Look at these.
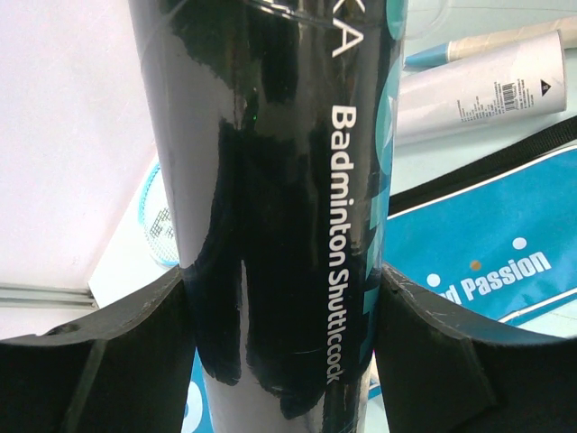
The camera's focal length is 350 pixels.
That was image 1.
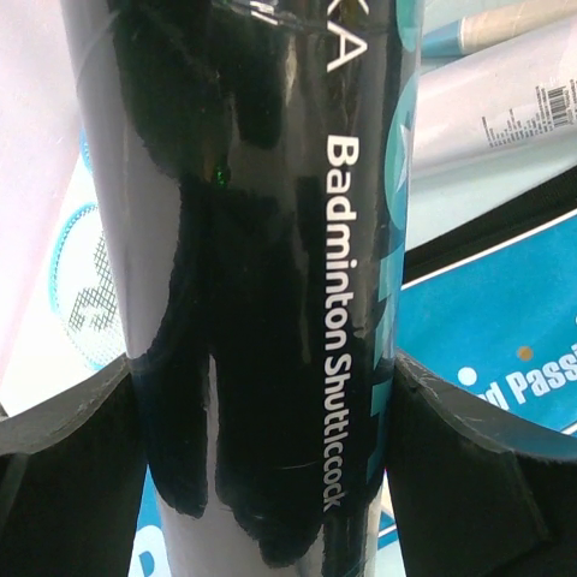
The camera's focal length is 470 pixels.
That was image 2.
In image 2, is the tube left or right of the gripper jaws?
right
